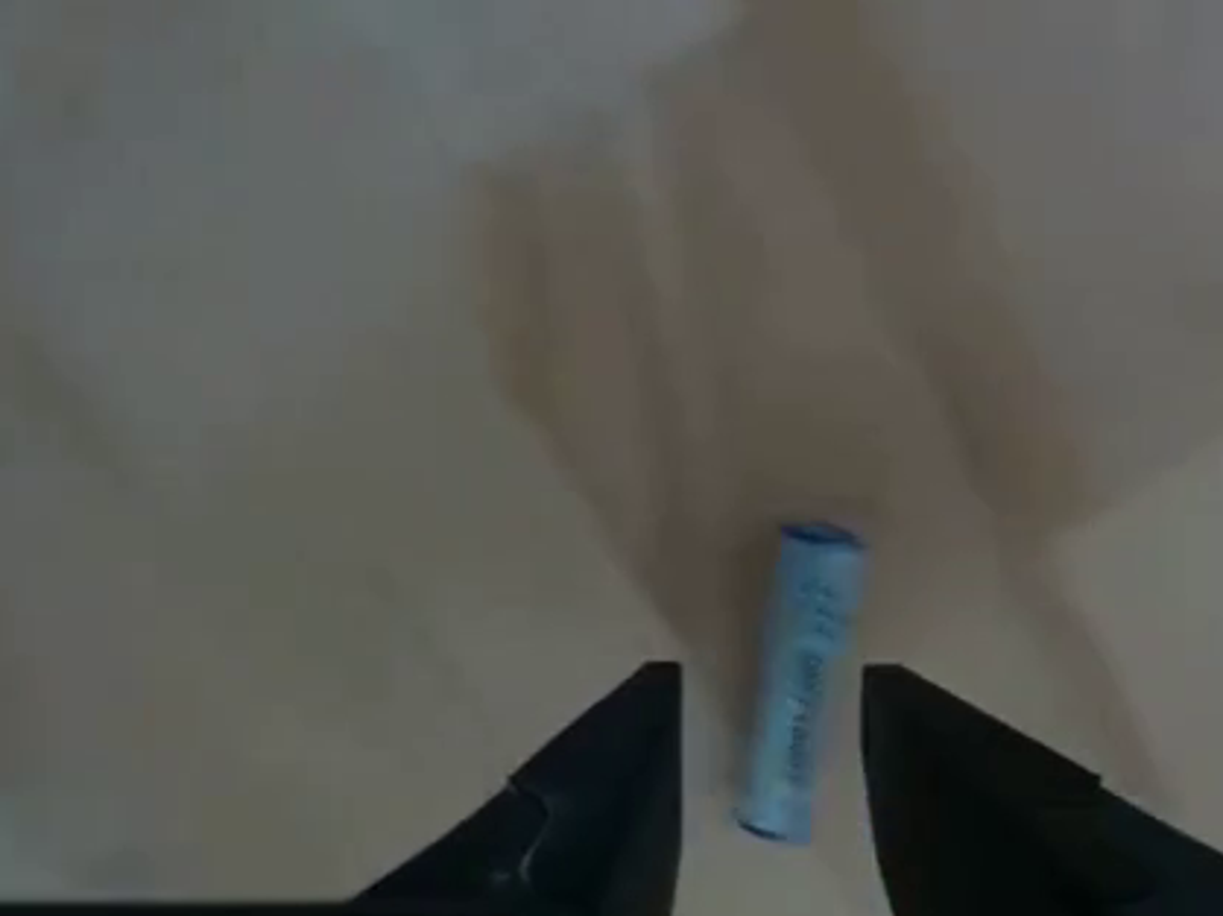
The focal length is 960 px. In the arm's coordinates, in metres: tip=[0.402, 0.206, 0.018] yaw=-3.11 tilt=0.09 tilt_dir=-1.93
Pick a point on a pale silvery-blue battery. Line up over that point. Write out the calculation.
Pale silvery-blue battery: at (797, 683)
Spot straight below the gripper: (749, 625)
Error right in the image ~ 0.006 m
Error up in the image ~ -0.006 m
Image right, in the arm's axes = (cos(yaw), sin(yaw)) = (cos(-3.11), sin(-3.11)) = (-1.000, -0.032)
Image up, in the arm's axes = (-sin(yaw), cos(yaw)) = (0.032, -1.000)
Move = error right * image right + error up * image up = 0.006 * (-1.000, -0.032) + (-0.006) * (0.032, -1.000) = (-0.006, 0.006) m
Target = tip + move = (0.402, 0.206) + (-0.006, 0.006) = (0.396, 0.212) m
Length of the move = sqrt((-0.006)**2 + 0.006**2) = 0.008 m
Lined up before moving (within 0.02 m)? 0.008 < 0.02, so yes
